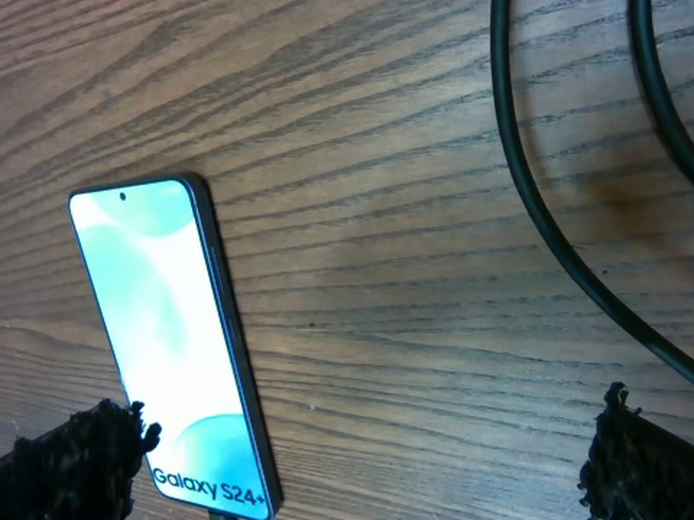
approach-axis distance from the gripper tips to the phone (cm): 10.4
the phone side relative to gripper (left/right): left
